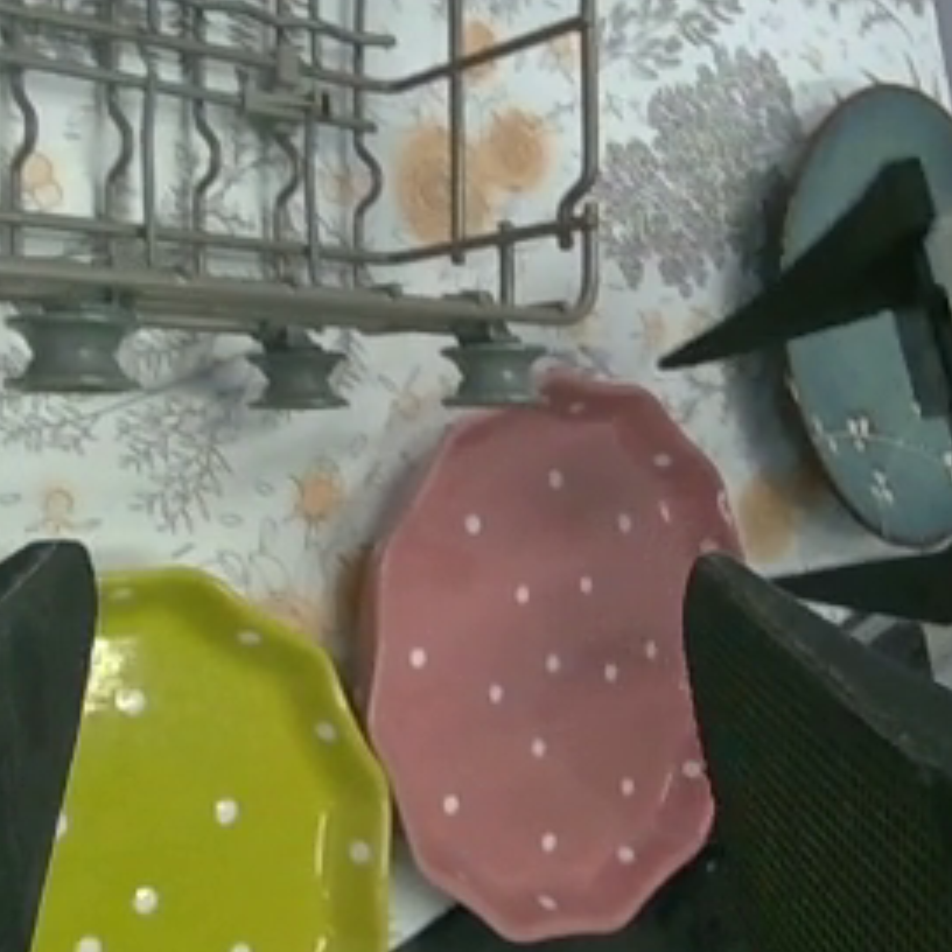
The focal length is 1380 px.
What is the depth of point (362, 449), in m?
0.452
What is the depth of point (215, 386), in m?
0.417
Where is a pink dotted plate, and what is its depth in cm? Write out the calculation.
Pixel: (530, 572)
Edges: (516, 939), (569, 375)
Apparent span = √((569 − 516)² + (939 − 375)²) = 566 px
Actual span ≈ 19.2 cm
Distance from the camera = focal length × actual span ÷ apparent span = 1380 × 19.2 ÷ 566 = 46.8 cm
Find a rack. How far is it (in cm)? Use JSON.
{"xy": [85, 71], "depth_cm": 38.8}
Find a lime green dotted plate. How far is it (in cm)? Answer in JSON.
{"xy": [211, 939], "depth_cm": 39.7}
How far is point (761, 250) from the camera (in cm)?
59.9
